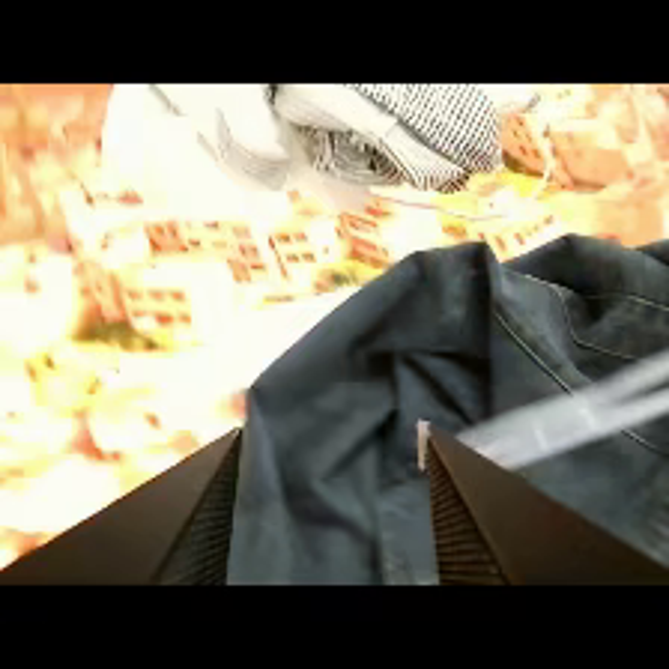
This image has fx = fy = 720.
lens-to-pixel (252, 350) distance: 19 inches
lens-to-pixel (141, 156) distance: 20 inches
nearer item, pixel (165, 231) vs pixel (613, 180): Pixel (165, 231)
